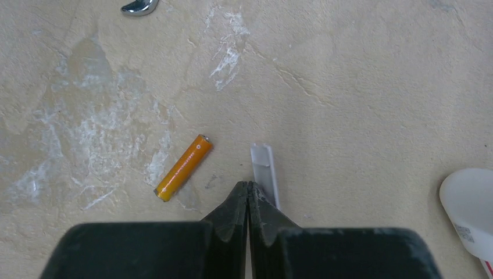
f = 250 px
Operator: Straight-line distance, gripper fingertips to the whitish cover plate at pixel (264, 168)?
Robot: 1.5 centimeters.
